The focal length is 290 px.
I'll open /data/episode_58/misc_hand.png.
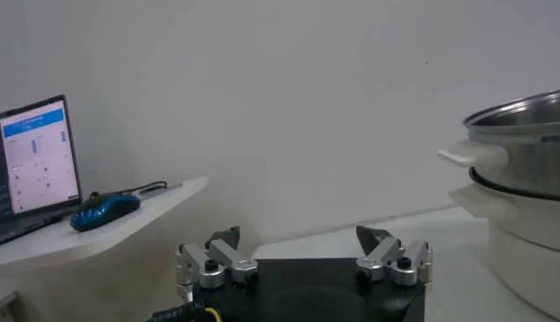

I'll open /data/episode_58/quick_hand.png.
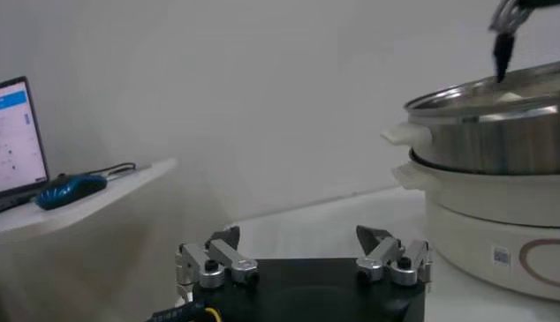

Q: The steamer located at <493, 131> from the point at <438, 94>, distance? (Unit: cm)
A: approximately 21.7cm
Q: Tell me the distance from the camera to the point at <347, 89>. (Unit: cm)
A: approximately 67.7cm
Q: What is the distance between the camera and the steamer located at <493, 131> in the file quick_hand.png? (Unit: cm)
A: approximately 27.9cm
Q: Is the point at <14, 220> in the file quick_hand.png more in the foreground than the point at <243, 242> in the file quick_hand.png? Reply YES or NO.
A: YES
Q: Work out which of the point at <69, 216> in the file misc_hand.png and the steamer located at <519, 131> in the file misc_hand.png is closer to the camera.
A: the steamer located at <519, 131> in the file misc_hand.png
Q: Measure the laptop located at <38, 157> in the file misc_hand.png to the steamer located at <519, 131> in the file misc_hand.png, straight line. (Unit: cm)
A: approximately 86.1cm
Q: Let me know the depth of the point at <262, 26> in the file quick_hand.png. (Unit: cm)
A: approximately 66.4cm
